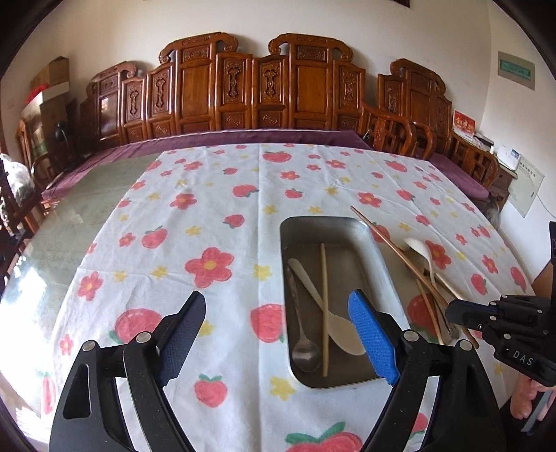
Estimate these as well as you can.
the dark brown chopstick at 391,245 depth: 31.4 cm.
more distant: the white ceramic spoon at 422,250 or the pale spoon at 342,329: The white ceramic spoon.
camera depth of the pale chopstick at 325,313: 23.2 cm.
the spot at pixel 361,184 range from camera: 47.3 cm.
